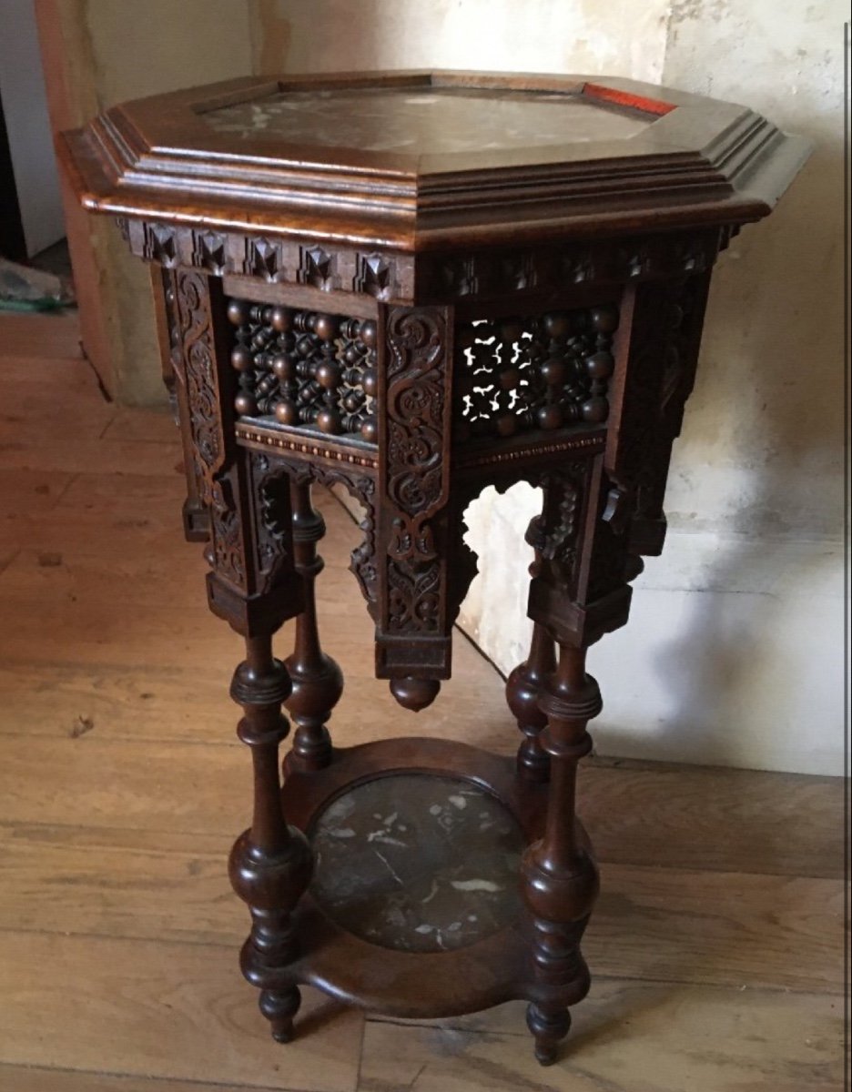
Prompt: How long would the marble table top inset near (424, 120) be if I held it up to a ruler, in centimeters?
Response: 34.6 centimeters

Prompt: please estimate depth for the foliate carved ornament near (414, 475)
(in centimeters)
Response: 113.7 centimeters

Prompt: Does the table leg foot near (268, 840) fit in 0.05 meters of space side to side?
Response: No

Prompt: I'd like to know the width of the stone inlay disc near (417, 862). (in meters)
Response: 0.195 meters

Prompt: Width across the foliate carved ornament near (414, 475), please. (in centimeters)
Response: 4.5 centimeters

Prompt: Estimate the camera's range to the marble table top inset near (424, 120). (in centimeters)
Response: 126.6 centimeters

